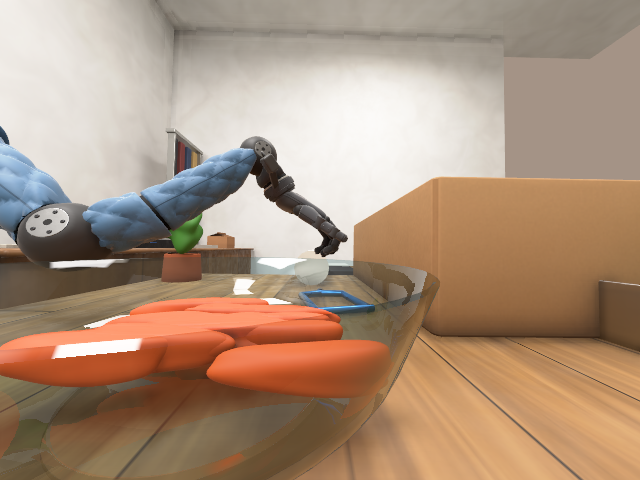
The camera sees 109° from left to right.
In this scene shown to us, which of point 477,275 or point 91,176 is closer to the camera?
point 477,275

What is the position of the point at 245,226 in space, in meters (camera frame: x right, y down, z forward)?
(-1.004, -0.182, 3.105)

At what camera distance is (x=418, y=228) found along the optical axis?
36.3 cm

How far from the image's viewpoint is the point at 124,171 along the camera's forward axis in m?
2.400

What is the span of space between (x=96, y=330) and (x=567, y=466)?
31.0cm

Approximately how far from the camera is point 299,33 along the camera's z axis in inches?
126.24

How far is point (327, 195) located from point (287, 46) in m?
2.154

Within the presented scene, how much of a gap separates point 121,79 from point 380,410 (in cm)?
348.1

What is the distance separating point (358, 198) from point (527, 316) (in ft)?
9.568

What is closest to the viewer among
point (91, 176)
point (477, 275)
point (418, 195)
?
point (477, 275)

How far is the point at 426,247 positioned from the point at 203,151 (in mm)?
3510

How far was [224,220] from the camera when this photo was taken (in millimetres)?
3104

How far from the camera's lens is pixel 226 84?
3.168m

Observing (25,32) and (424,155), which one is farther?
(424,155)

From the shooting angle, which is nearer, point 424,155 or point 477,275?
point 477,275

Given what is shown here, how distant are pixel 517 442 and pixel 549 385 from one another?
10.1 centimetres

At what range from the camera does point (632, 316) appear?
28.0cm

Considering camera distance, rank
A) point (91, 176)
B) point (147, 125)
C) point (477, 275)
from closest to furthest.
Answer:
point (477, 275)
point (91, 176)
point (147, 125)

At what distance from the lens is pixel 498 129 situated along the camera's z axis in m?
3.200

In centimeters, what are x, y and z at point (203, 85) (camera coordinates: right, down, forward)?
(-160.0, -212.2, 316.3)

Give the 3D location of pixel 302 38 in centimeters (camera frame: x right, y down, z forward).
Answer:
(-24.4, -280.4, 320.5)

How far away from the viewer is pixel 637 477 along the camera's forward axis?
121 mm

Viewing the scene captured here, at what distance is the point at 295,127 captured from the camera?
3161mm
